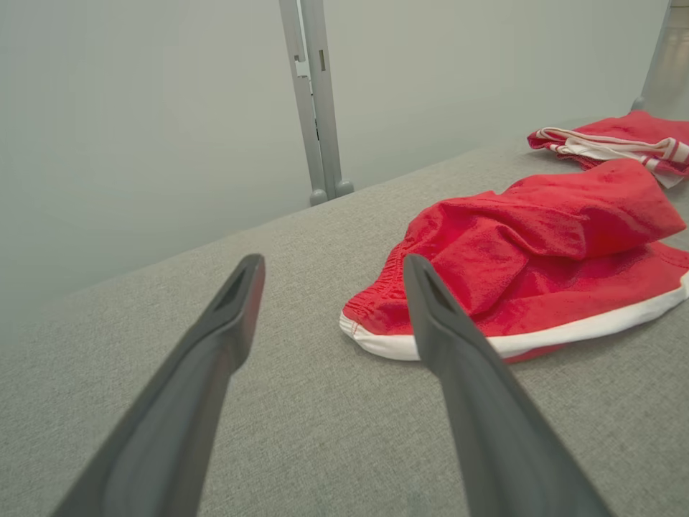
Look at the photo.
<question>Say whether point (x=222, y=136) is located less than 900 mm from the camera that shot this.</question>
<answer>Yes</answer>
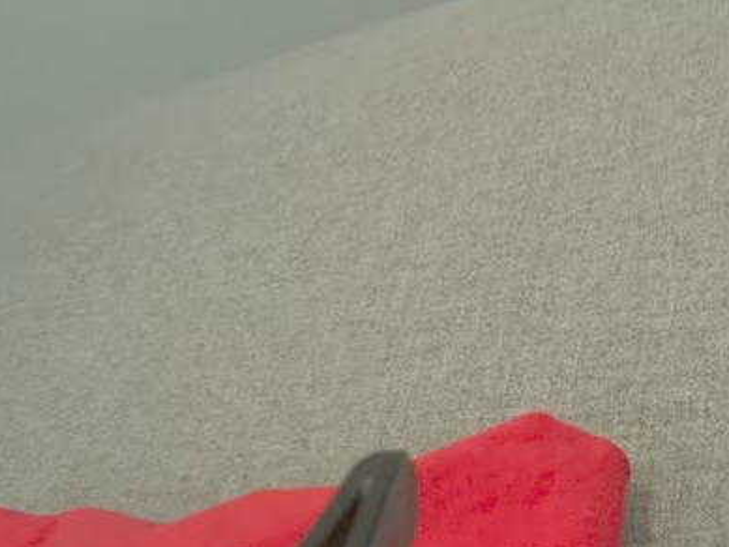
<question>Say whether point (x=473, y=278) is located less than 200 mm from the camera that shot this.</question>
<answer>No</answer>
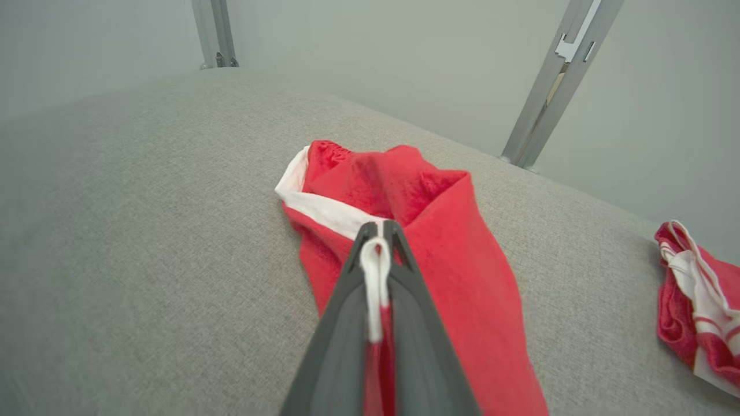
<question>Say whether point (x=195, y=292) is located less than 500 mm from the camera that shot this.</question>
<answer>Yes</answer>
